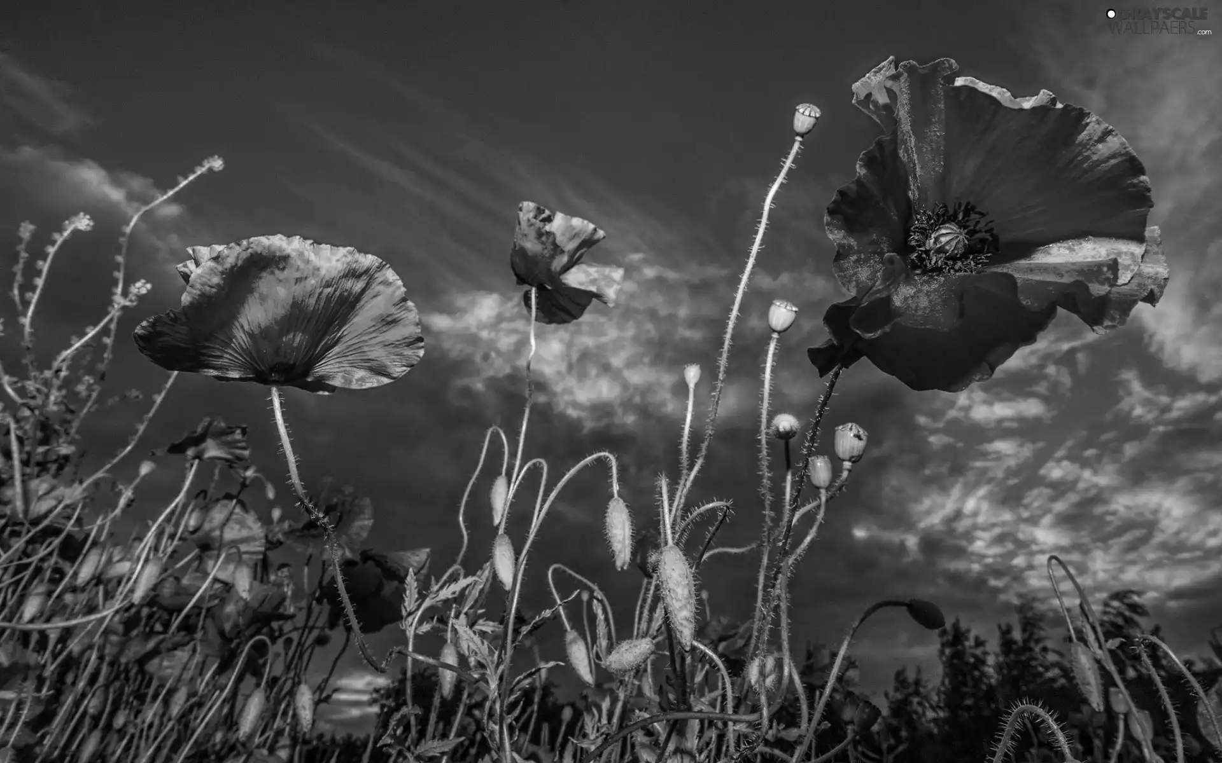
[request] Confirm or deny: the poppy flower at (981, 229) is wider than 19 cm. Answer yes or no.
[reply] no
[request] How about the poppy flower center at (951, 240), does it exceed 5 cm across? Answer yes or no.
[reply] no
